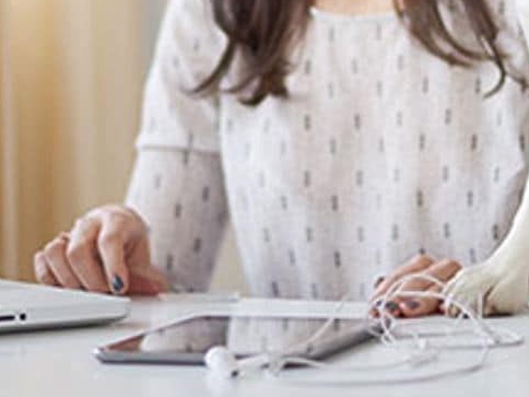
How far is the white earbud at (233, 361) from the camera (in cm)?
97.0
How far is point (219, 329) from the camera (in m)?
1.06
